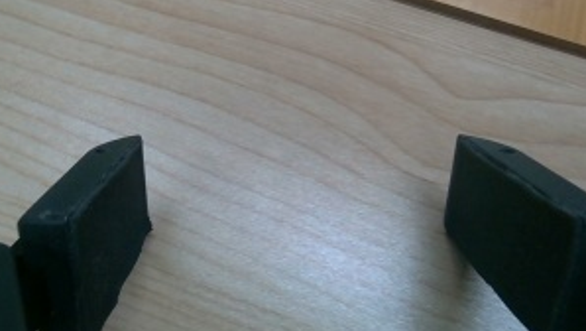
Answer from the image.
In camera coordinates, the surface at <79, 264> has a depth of 6.2 centimetres.
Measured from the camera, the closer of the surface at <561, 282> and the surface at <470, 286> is the surface at <561, 282>.
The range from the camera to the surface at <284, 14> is 13.7 centimetres.
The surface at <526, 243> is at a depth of 7.3 centimetres.
